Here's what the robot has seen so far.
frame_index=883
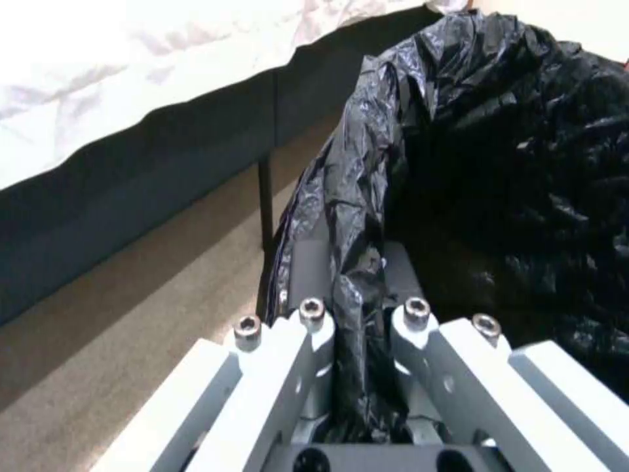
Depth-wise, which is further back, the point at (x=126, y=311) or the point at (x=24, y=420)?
Between the point at (x=126, y=311) and the point at (x=24, y=420), the greater distance from the camera belongs to the point at (x=126, y=311).

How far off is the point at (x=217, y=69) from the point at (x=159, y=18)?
The real-world distance between the point at (x=159, y=18) and the point at (x=217, y=69) is approximately 0.079 m.

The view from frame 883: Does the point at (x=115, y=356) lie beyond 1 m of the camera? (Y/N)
N

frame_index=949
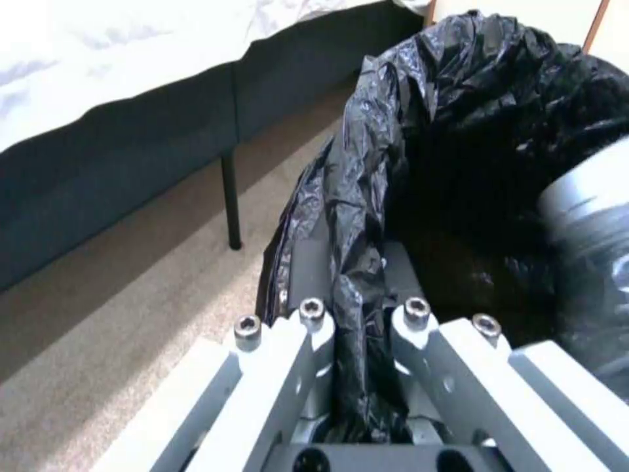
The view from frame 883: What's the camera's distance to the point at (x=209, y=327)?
The camera sees the point at (x=209, y=327) at a depth of 0.571 m.

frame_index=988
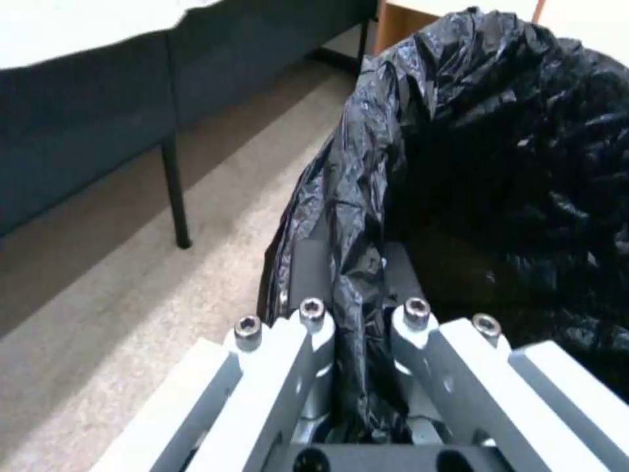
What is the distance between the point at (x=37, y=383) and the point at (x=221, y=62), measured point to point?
The point at (x=37, y=383) and the point at (x=221, y=62) sit about 0.455 m from each other.

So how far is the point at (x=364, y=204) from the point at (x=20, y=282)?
The distance separating the point at (x=364, y=204) and the point at (x=20, y=282) is roughly 0.673 m.

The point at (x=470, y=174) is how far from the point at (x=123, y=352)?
Between the point at (x=123, y=352) and the point at (x=470, y=174), the distance is 0.508 m.

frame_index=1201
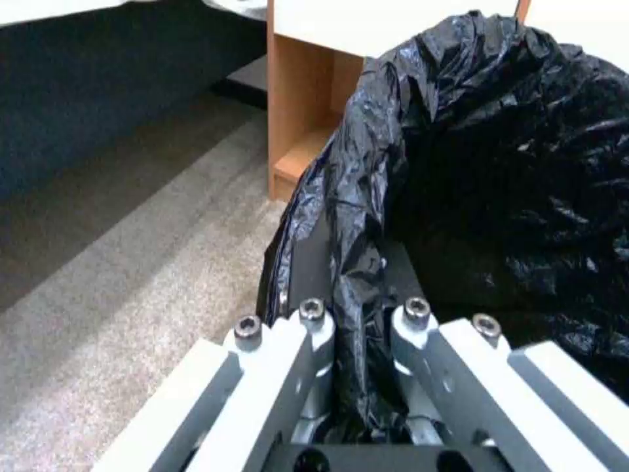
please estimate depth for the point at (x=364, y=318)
The camera's distance to the point at (x=364, y=318) comes out to 0.094 m.

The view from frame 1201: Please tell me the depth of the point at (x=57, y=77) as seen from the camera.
In camera coordinates, the point at (x=57, y=77) has a depth of 0.381 m.

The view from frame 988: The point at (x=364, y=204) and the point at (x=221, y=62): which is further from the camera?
As for the point at (x=364, y=204) and the point at (x=221, y=62), the farther away is the point at (x=221, y=62).

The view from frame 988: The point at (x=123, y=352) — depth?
The camera sees the point at (x=123, y=352) at a depth of 0.481 m.

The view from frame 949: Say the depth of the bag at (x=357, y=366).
The camera sees the bag at (x=357, y=366) at a depth of 0.089 m.

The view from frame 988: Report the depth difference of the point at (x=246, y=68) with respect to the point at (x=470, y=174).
The range offset of the point at (x=246, y=68) beyond the point at (x=470, y=174) is 0.446 m.

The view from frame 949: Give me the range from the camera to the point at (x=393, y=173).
Relative to the camera, the point at (x=393, y=173) sits at a depth of 0.142 m.

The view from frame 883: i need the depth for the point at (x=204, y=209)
The depth of the point at (x=204, y=209) is 0.791 m.

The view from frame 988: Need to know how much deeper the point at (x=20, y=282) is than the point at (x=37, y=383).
The depth gap between the point at (x=37, y=383) and the farther point at (x=20, y=282) is 0.101 m.

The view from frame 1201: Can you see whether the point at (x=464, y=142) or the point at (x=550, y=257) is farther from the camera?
For the point at (x=464, y=142) versus the point at (x=550, y=257), the deeper object is the point at (x=550, y=257).

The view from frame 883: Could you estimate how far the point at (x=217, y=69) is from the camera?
The estimated depth of the point at (x=217, y=69) from the camera is 0.371 m.

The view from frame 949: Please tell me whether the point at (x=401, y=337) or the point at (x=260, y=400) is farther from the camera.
Measured from the camera, the farther of the point at (x=401, y=337) and the point at (x=260, y=400) is the point at (x=401, y=337).

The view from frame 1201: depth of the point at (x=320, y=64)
Along the camera's viewing axis, the point at (x=320, y=64) is 0.774 m out.

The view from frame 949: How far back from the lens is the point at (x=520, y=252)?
The z-distance from the camera to the point at (x=520, y=252) is 0.195 m.

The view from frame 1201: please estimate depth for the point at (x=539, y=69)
The z-distance from the camera to the point at (x=539, y=69) is 0.151 m.

